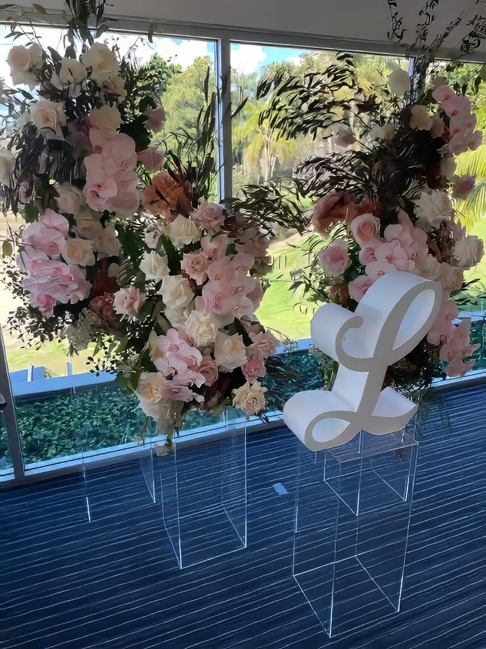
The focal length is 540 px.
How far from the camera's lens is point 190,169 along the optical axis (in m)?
1.55

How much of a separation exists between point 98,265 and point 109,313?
0.15 metres

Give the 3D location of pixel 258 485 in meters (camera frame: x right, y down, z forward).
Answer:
(0.07, 0.77, 2.58)

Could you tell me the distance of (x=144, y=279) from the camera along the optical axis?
163 cm

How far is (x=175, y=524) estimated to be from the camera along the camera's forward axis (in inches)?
84.9

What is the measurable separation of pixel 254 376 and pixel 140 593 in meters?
0.98

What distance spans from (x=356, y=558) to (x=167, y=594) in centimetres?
71

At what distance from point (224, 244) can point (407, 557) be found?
1.48 meters

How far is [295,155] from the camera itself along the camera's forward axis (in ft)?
8.21

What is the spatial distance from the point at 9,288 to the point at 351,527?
1.46 metres

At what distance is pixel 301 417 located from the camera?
5.47ft

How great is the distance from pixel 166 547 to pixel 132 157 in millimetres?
1540

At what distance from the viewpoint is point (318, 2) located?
2.33 meters

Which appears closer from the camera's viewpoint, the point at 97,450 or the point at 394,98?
the point at 394,98

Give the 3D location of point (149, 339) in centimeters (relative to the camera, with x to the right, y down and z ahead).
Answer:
(-27, 4, 156)

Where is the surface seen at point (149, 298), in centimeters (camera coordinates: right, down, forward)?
(-29, -8, 165)

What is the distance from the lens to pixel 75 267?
1523mm

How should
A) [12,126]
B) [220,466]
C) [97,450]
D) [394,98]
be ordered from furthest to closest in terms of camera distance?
[97,450] → [220,466] → [394,98] → [12,126]

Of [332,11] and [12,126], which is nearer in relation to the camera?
[12,126]

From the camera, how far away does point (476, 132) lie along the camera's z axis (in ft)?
5.88

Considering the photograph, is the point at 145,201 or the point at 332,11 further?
the point at 332,11

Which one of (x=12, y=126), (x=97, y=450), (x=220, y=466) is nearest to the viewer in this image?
(x=12, y=126)

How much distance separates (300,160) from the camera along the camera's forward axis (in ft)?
8.17
